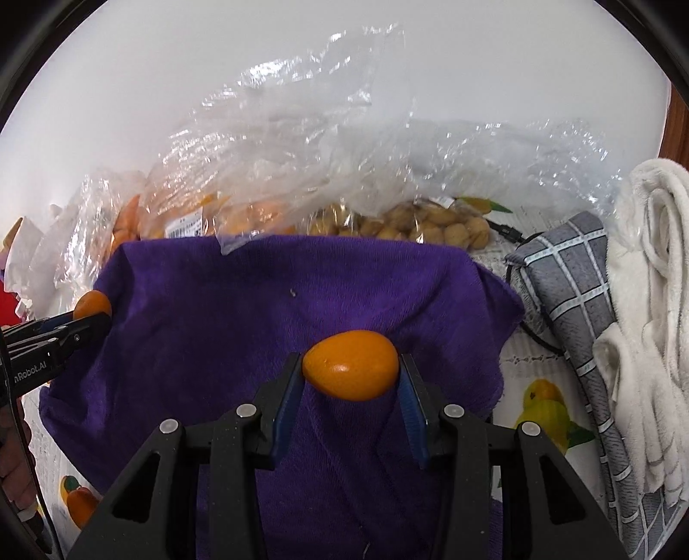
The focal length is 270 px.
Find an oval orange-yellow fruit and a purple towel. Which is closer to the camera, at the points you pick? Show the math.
Oval orange-yellow fruit: pixel (352, 364), depth ≈ 10.3 cm
Purple towel: pixel (204, 325), depth ≈ 17.4 cm
Comparison: 10.3 < 17.4
Closer to the camera: oval orange-yellow fruit
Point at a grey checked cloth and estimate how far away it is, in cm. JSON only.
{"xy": [560, 267], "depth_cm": 14.5}
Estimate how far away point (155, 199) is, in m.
0.21
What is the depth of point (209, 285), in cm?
19.7
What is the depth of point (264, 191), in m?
0.20
